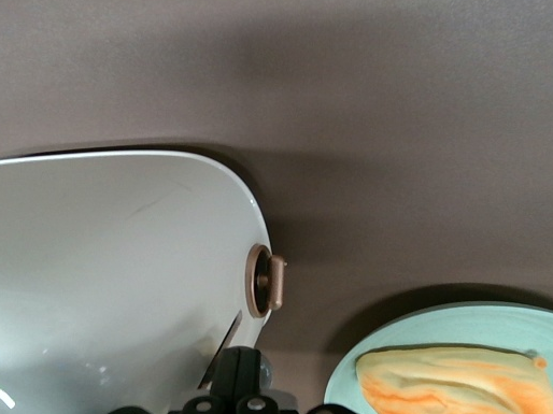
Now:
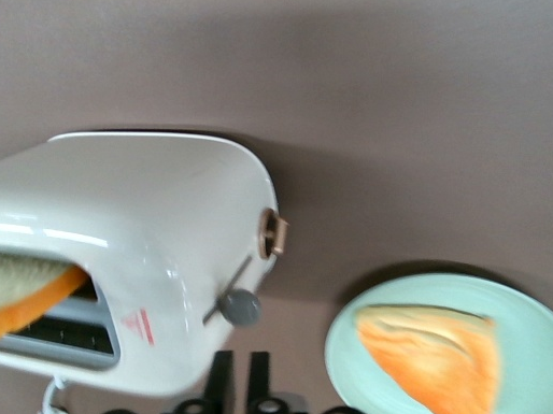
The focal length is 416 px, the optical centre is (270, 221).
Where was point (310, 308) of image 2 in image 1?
[298, 357]
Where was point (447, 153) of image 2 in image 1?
[456, 137]
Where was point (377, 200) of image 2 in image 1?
[367, 212]
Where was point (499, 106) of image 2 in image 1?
[525, 62]
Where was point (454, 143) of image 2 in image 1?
[465, 122]
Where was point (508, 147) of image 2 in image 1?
[543, 120]
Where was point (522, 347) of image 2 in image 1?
out of view
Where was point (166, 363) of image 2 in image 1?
out of view
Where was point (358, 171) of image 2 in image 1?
[337, 175]
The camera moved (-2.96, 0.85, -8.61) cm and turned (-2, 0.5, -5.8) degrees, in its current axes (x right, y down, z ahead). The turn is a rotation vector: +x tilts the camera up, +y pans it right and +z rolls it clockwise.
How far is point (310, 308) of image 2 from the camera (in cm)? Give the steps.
Match in image 1: (298, 357)
Lens distortion: small
Without the rotation = (298, 357) rotated by (2, -0.5, 5.8) degrees = (281, 343)
Parallax in y = 343 − 308 = 35 px
Pixels from centre = 343 − 221 = 122 px
Depth = (focal length × move down − pixels from centre × move ahead) / parallax = (416 × 0.85 − 122 × (-8.61)) / 35 = (353.6 − (-1050.42)) / 35 = 1404.02 / 35 = 40.1 cm
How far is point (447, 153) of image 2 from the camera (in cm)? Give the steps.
Match in image 1: (456, 137)
Lens distortion: small
Without the rotation = (456, 137) rotated by (2, -0.5, 5.8) degrees = (461, 141)
Parallax in x = 461 − 447 = 14 px
Pixels from centre = 461 − 270 = 191 px
Depth = (focal length × move right − pixels from centre × move ahead) / parallax = (416 × (-2.96) − 191 × (-8.61)) / 14 = (-1231.36 − (-1644.51)) / 14 = 413.15 / 14 = 29.5 cm
